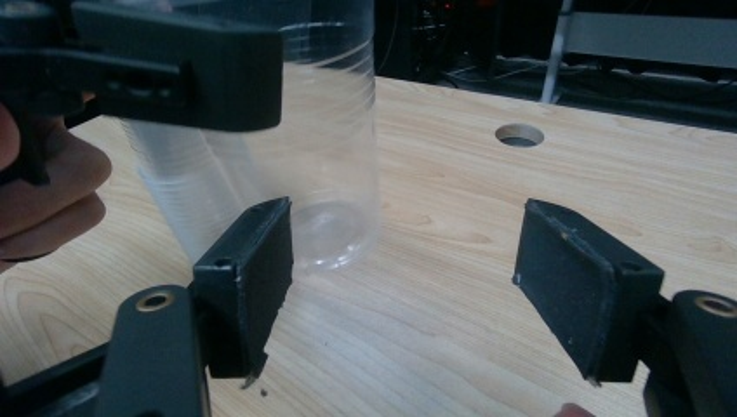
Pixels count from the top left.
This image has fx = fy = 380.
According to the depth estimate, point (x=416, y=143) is 16.2 inches from the camera.
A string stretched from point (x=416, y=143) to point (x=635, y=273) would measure 14.0 inches.
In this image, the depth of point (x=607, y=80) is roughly 70.6 inches.
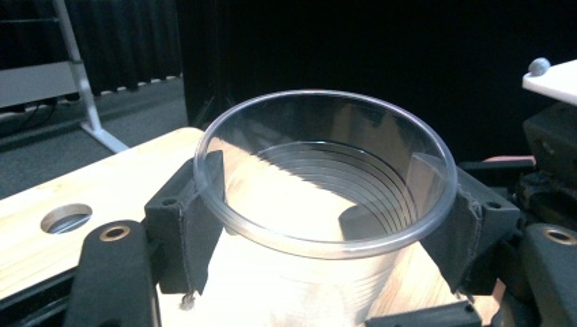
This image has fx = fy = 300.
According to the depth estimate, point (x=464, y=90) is 33.6 inches from the camera.
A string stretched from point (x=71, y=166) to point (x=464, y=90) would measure 64.9 inches.
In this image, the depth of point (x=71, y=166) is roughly 54.8 inches.
